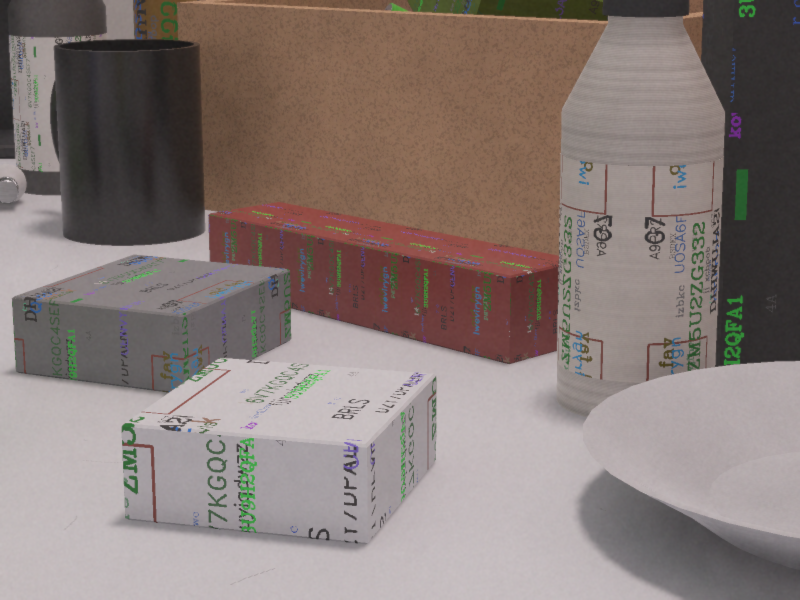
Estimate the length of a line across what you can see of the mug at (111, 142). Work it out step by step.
Physical size ≈ 8.1 cm
Endpoints: (53, 144), (202, 140)
Apparent size = sqrt((202 - 53)^2 + (144 - 140)^2) = 149 px
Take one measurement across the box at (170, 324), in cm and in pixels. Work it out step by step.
Physical size ≈ 11.6 cm
Endpoints: (12, 310), (290, 336)
Apparent size = sqrt((290 - 12)^2 + (336 - 310)^2) = 279 px
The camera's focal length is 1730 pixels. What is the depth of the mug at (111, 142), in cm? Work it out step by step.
Depth = focal length * physical size / apparent size = 1730 * 8.1 / 149 = 94.0 cm
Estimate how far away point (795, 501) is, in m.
0.519
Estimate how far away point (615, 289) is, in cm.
59.9
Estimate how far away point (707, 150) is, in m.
0.593
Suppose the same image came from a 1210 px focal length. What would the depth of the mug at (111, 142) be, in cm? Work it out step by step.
Depth = focal length * physical size / apparent size = 1210 * 8.1 / 149 = 65.8 cm
